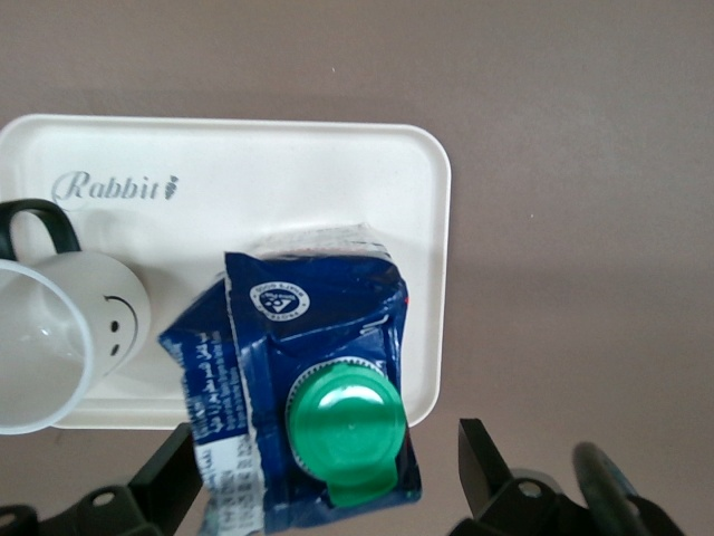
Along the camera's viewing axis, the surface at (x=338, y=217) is 30.5 cm out.
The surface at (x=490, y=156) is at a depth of 30.8 cm.
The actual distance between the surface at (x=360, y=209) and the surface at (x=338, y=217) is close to 1.7 cm.
